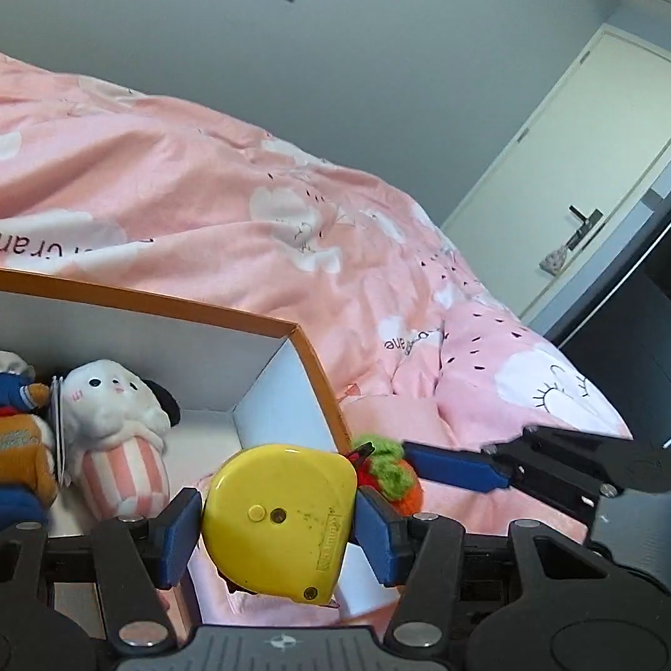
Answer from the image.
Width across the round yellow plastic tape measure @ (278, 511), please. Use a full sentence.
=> Side to side, the width of the round yellow plastic tape measure @ (278, 511) is about 4.5 cm.
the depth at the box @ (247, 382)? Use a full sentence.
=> Seen from the camera, the box @ (247, 382) lies at a depth of 39.3 cm.
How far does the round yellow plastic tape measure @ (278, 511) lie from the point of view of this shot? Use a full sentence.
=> Relative to the camera, the round yellow plastic tape measure @ (278, 511) sits at a depth of 13.7 cm.
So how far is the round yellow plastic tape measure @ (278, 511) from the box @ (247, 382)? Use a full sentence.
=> The actual distance between the round yellow plastic tape measure @ (278, 511) and the box @ (247, 382) is close to 26.1 cm.
